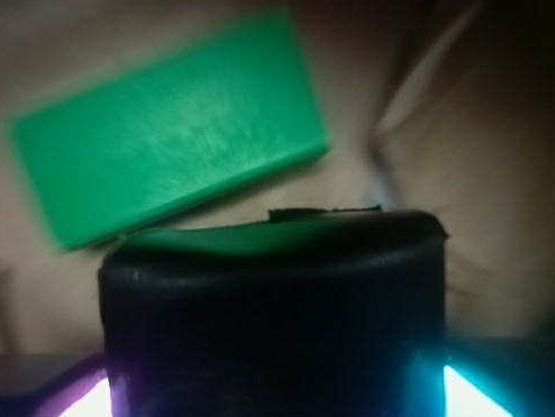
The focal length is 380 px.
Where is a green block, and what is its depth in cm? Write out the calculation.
Pixel: (201, 123)
Edge pixels: (31, 188), (309, 78)
Size in pixels = √((309 − 31)² + (188 − 78)²) = 299 px
Physical size ≈ 5.9 cm
Distance = focal length × physical size / size in pixels = 380 × 5.9 / 299 = 7.5 cm
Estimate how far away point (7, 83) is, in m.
0.082
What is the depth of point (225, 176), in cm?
7.4
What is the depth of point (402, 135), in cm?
8.8
